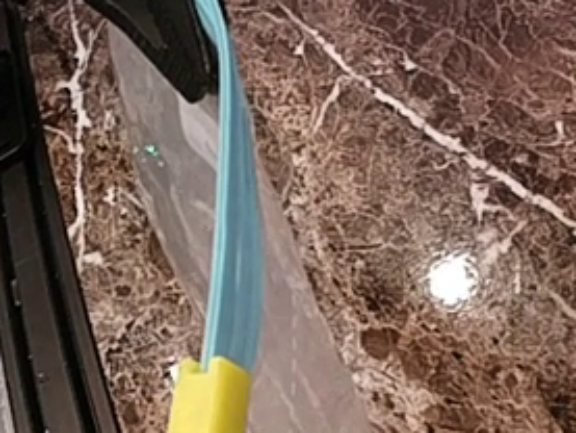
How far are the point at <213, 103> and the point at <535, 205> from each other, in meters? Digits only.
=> 0.199
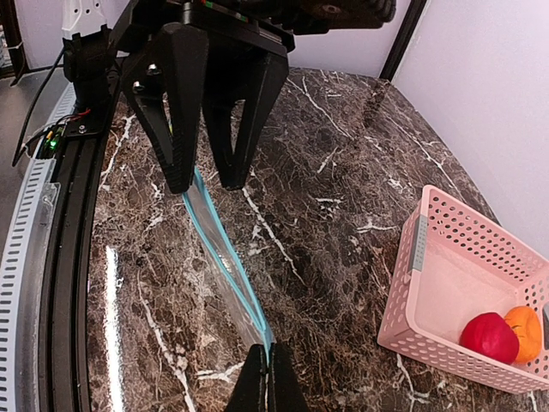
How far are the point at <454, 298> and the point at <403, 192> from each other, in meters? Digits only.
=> 0.194
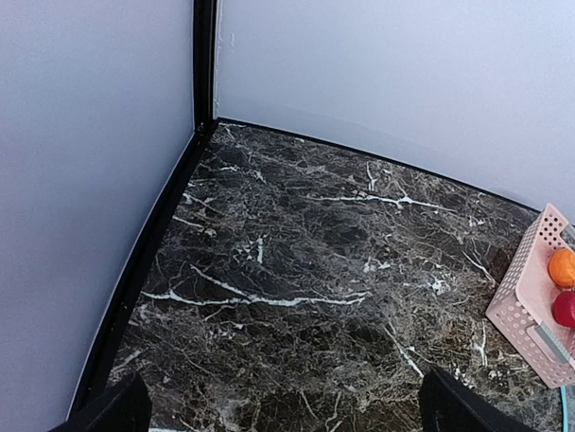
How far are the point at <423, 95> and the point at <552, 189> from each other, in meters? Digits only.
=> 0.417
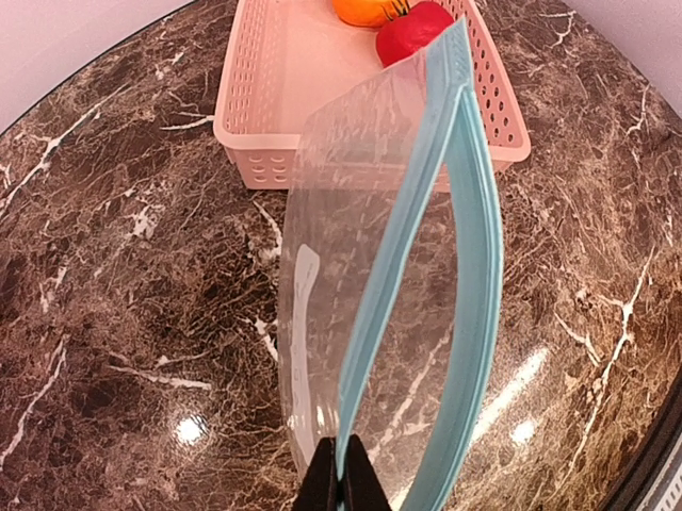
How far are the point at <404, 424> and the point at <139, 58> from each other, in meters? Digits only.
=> 0.440
